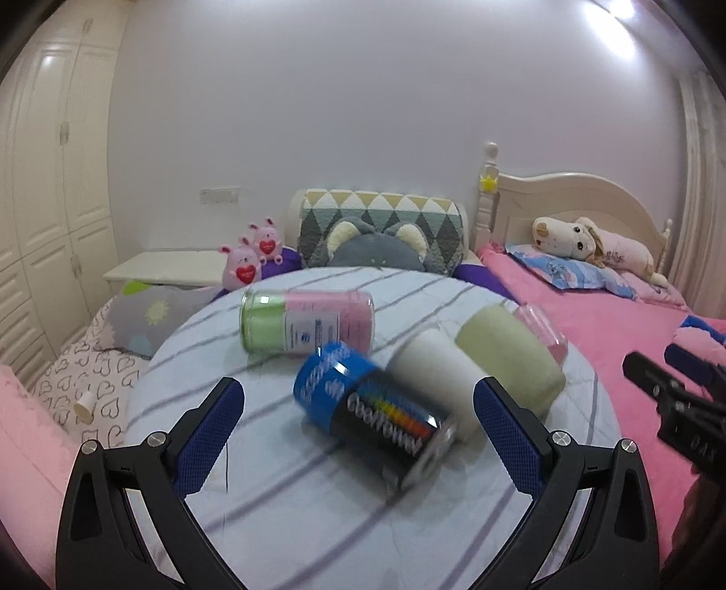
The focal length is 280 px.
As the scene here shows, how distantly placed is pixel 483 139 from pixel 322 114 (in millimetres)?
720

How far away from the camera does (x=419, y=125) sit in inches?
40.26

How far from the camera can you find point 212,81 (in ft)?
3.076

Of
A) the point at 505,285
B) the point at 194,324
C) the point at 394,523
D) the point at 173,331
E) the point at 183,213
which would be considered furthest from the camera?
the point at 183,213

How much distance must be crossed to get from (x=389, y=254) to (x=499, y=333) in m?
0.738

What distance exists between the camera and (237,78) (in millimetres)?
939

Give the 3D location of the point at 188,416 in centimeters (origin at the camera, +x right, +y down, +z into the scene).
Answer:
(-5.6, 3.9, 7.5)

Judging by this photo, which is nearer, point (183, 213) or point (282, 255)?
point (282, 255)

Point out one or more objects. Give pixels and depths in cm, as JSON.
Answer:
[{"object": "white cup", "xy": [436, 377], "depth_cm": 19.7}, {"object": "pale green cup", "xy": [508, 359], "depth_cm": 20.5}]

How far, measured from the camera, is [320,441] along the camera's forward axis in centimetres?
19.2

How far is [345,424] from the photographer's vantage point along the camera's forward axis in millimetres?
165

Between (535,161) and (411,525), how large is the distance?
1.451 m

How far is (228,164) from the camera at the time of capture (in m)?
1.150

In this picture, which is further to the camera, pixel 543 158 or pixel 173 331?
pixel 543 158

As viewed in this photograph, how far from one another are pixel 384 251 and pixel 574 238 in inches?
34.57

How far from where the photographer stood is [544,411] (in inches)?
8.23

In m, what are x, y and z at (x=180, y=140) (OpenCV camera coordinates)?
(-0.929, -0.834, 1.083)

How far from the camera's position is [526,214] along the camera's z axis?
3.671ft
